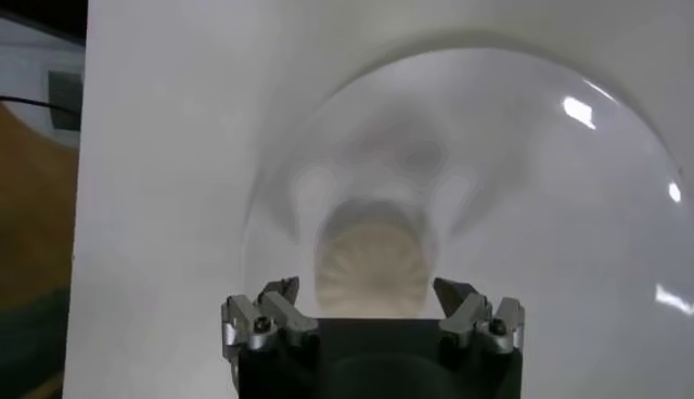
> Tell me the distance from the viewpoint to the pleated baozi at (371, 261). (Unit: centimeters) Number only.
23.4
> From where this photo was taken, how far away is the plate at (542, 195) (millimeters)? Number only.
260
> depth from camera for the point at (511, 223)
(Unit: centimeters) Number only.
26.3
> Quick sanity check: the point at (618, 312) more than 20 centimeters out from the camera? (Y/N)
Y.
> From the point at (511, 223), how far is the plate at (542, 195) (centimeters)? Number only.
3.0
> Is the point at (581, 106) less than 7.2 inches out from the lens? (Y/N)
N.
